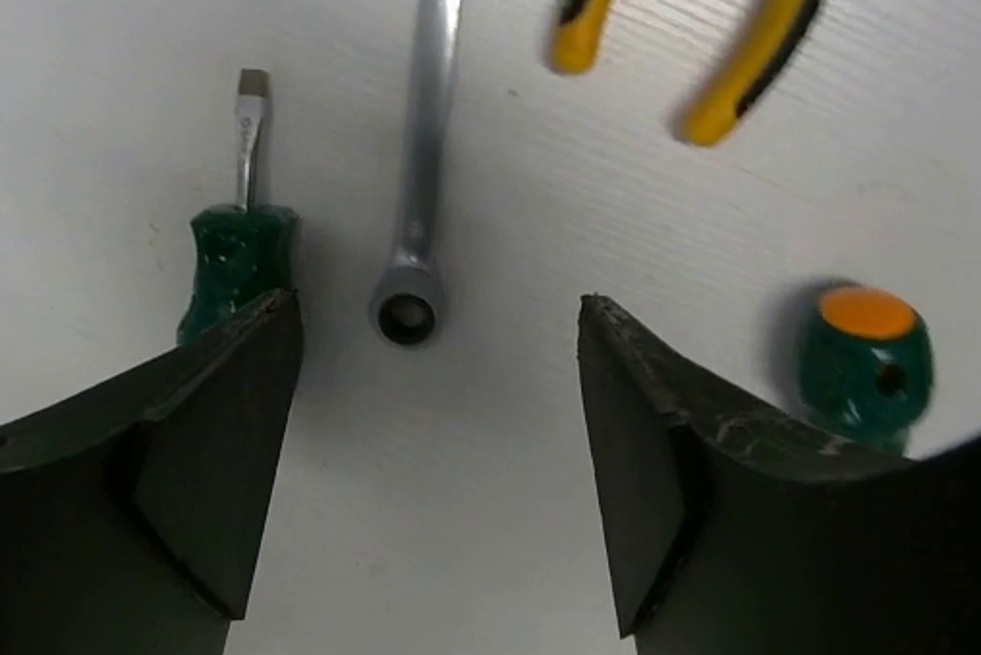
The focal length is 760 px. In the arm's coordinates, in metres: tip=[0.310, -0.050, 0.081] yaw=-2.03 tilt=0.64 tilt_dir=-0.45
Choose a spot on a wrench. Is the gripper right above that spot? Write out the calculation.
Wrench: at (406, 306)
Where the gripper would land: (448, 228)
Gap right in the picture ≈ -0.013 m
Gap up in the picture ≈ -0.023 m
Picture right, in the arm's axes = (cos(yaw), sin(yaw)) = (cos(-2.03), sin(-2.03)) = (-0.443, -0.896)
Picture up, in the arm's axes = (-sin(yaw), cos(yaw)) = (0.896, -0.443)
Move = gap right × picture right + gap up × picture up = -0.013 × (-0.443, -0.896) + (-0.023) × (0.896, -0.443) = (-0.015, 0.022) m
New position = tip + move = (0.310, -0.050) + (-0.015, 0.022) = (0.295, -0.028) m
Length of the move = √((-0.015)² + 0.022²) = 0.027 m
Lined up (within 0.02 m)? 0.027 ≥ 0.02, so no
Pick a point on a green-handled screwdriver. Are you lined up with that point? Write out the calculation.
Green-handled screwdriver: at (242, 238)
Where the gripper would land: (448, 228)
Gap right in the picture ≈ -0.053 m
Gap up in the picture ≈ 0.003 m
Picture right, in the arm's axes = (cos(yaw), sin(yaw)) = (cos(-2.03), sin(-2.03)) = (-0.443, -0.896)
Picture up, in the arm's axes = (-sin(yaw), cos(yaw)) = (0.896, -0.443)
Move = gap right × picture right + gap up × picture up = -0.053 × (-0.443, -0.896) + 0.003 × (0.896, -0.443) = (0.026, 0.046) m
New position = tip + move = (0.310, -0.050) + (0.026, 0.046) = (0.336, -0.004) m
Length of the move = √(0.026² + 0.046²) = 0.053 m
Lined up (within 0.02 m)? 0.053 ≥ 0.02, so no
